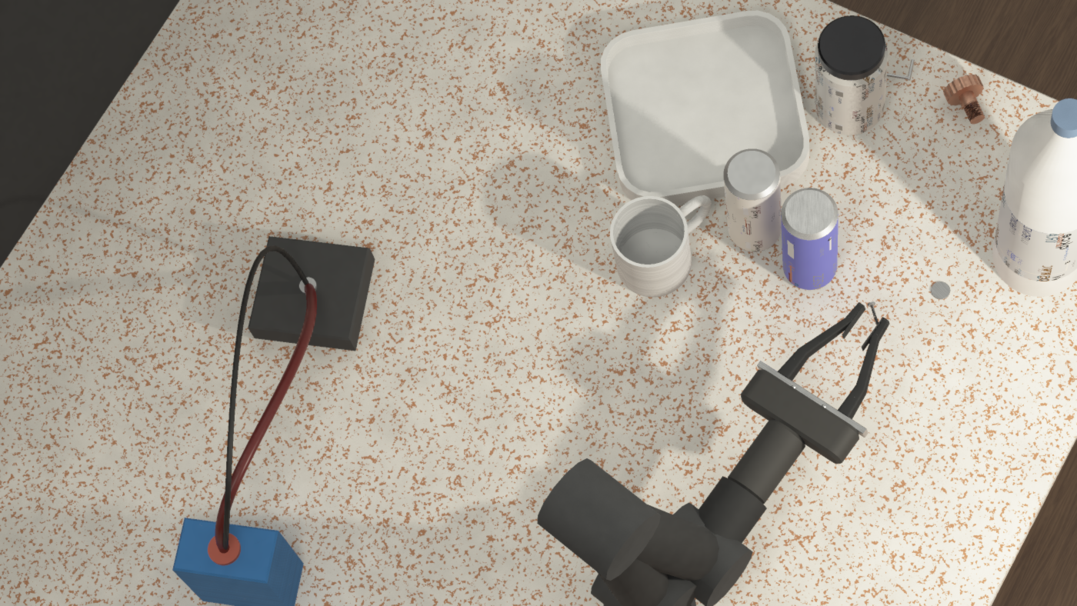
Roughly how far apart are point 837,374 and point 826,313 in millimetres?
64

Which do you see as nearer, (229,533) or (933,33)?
(229,533)

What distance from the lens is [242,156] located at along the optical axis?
2425 millimetres

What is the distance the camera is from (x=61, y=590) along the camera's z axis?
2.275m

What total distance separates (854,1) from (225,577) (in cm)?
140.7

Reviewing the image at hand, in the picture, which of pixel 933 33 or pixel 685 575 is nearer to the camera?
pixel 685 575

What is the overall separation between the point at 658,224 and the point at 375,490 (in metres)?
0.383

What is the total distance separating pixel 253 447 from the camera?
6.885 feet

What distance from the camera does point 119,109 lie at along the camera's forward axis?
8.076 feet

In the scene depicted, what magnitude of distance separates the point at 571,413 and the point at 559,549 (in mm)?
136

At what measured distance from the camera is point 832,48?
7.373 ft

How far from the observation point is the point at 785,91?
238.1 cm

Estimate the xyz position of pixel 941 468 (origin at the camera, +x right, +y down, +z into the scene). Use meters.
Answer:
(0.381, 0.156, 2.223)

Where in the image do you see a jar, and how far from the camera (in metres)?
(850, 75), 2.238 metres

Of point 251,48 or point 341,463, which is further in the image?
point 251,48

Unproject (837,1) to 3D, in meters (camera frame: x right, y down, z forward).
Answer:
(0.402, -0.406, 3.168)

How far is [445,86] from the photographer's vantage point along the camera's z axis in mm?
2429

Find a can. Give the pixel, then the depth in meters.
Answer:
(753,199), 2.203 meters

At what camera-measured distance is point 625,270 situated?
227.9 cm
